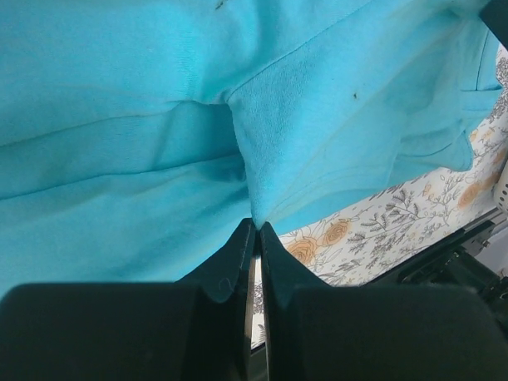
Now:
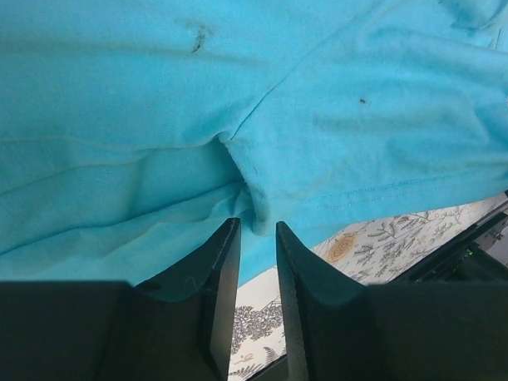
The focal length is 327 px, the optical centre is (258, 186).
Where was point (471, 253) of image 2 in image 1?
[457, 256]
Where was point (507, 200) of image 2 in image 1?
[494, 208]
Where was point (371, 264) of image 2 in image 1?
[362, 254]
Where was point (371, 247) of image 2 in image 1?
[363, 236]
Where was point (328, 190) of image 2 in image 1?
[328, 167]
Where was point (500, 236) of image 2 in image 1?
[486, 243]
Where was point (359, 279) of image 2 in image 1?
[350, 268]
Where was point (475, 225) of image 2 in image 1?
[463, 230]
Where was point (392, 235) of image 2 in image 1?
[384, 228]
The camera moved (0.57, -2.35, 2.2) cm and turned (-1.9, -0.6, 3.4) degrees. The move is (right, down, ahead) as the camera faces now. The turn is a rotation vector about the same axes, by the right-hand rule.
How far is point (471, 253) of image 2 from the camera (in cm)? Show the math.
Match in image 1: (457, 256)
Lens distortion: small
Without the rotation = (457, 256) rotated by (1.9, 0.6, -3.4) degrees = (464, 233)
Shift in y = 233 − 253 = -20 px
Pixels from centre = 233 − 186 = 47 px
Depth = (focal length × move down − pixels from centre × move ahead) / shift = (327 × (-2.35) − 47 × 2.2) / (-20) = (-768.45 − 103.4) / (-20) = -871.85 / (-20) = 43.6 cm
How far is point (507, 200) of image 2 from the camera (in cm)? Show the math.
Match in image 1: (494, 208)
Lens distortion: small
Without the rotation = (494, 208) rotated by (1.9, 0.6, -3.4) degrees = (500, 183)
Shift in y = 183 − 200 = -17 px
Pixels from centre = 183 − 186 = -3 px
Depth = (focal length × move down − pixels from centre × move ahead) / shift = (327 × (-2.35) − (-3) × 2.2) / (-17) = (-768.45 − (-6.6)) / (-17) = -761.85 / (-17) = 44.8 cm
